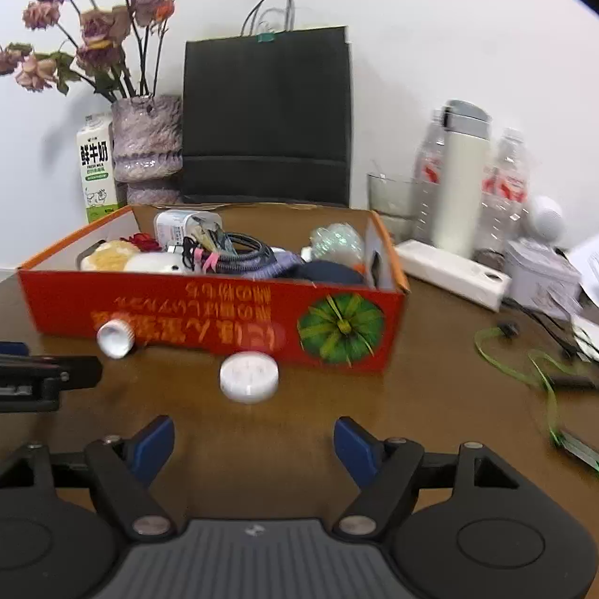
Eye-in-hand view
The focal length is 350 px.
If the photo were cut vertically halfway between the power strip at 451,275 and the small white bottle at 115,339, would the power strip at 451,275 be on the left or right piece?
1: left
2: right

2

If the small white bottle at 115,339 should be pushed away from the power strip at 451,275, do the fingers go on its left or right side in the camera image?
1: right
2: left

1

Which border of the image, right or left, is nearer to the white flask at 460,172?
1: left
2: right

2

